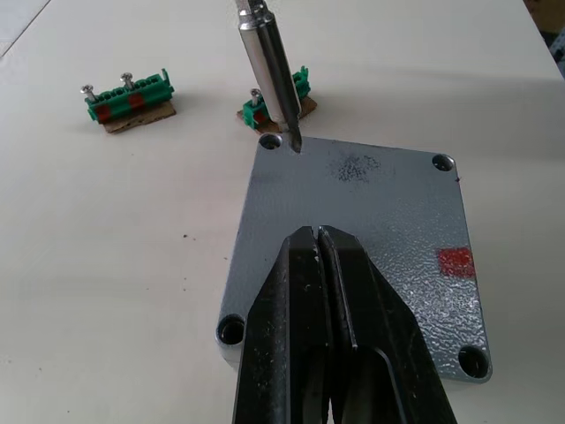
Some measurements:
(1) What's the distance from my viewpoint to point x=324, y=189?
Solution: 11.7 cm
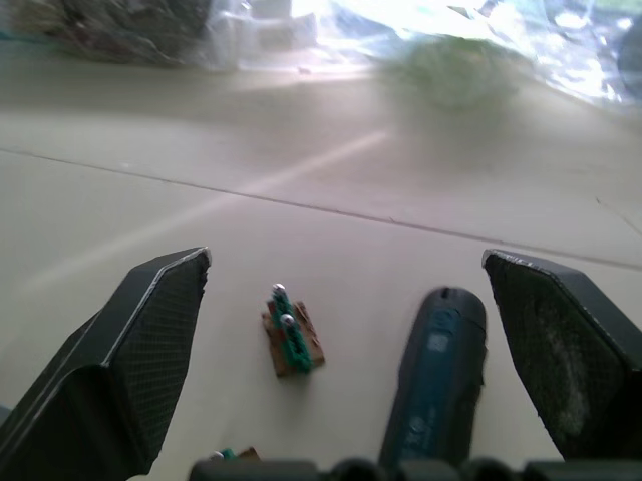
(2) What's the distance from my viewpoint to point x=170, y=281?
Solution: 7.8 cm
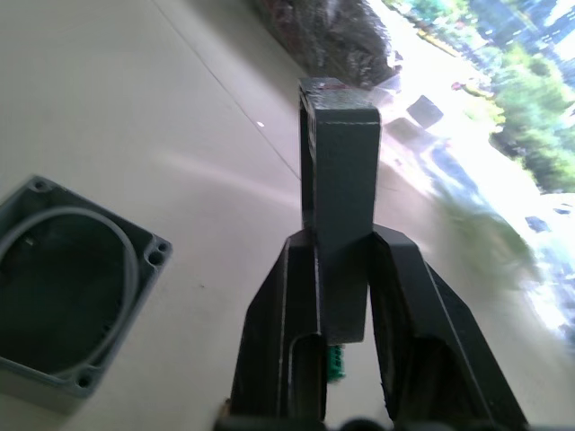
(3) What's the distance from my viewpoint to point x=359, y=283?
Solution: 8.9 cm
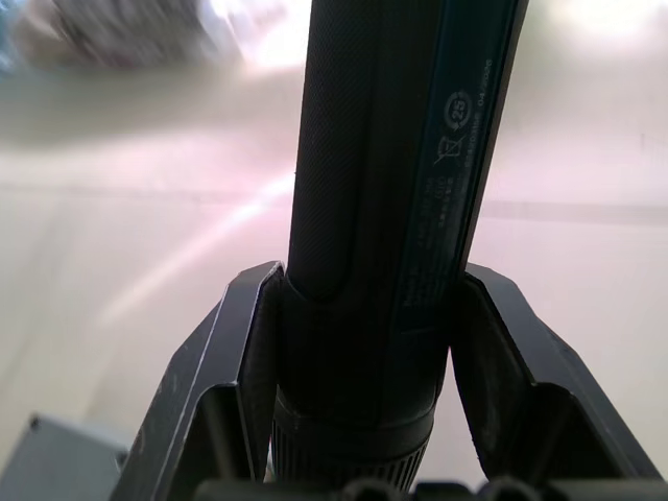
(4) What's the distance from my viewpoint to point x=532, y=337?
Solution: 6.5 cm
